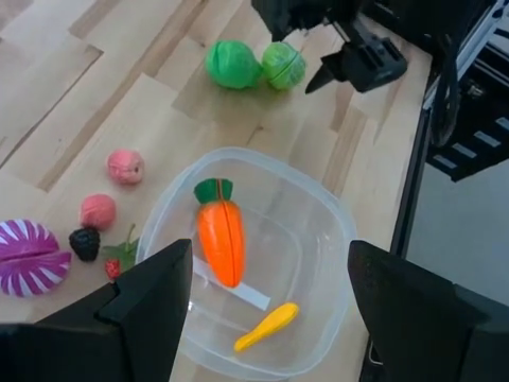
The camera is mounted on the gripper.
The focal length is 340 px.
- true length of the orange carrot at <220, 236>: 0.089 m.
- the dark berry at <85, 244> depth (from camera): 0.267 m.
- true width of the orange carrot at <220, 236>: 0.038 m.
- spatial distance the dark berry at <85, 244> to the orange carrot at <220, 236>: 0.105 m.
